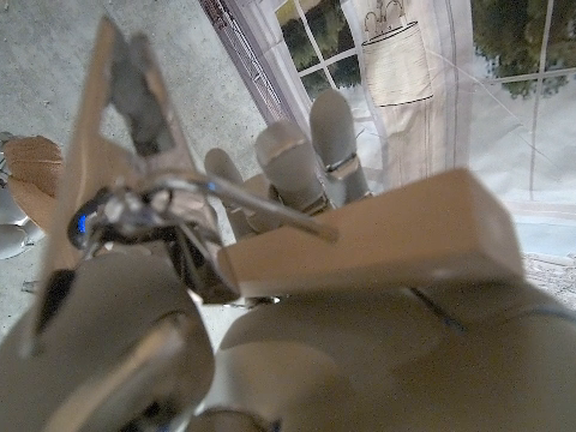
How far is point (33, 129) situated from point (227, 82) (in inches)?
20.17

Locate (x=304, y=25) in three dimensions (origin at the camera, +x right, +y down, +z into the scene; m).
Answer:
(0.030, -0.348, 0.545)

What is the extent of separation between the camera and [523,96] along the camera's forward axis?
0.35 metres

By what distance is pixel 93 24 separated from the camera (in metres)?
0.60

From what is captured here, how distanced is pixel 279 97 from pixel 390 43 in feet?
1.12

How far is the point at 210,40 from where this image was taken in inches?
31.00

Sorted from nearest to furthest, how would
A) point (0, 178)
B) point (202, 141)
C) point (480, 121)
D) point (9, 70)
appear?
point (0, 178), point (480, 121), point (9, 70), point (202, 141)

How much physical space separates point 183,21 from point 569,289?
101.5 cm

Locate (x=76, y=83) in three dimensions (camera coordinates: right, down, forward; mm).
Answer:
(-491, -282, 594)

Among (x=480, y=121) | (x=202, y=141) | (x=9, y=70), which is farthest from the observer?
(x=202, y=141)

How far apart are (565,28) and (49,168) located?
0.59 metres

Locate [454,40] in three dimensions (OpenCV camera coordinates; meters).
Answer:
(0.227, -0.222, 0.389)

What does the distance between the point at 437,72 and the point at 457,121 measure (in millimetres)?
76

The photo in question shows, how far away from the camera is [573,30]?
298mm

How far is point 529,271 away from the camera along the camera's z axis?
1.672 feet

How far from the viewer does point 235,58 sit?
705 mm

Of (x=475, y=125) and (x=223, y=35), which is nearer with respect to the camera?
(x=475, y=125)

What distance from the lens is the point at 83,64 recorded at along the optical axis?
59.8 centimetres

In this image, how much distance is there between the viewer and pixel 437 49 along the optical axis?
0.41 m

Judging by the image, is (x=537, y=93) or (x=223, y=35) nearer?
(x=537, y=93)

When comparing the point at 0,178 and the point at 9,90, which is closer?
the point at 0,178

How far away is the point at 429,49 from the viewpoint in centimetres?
41.7

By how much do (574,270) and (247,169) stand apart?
2.651ft
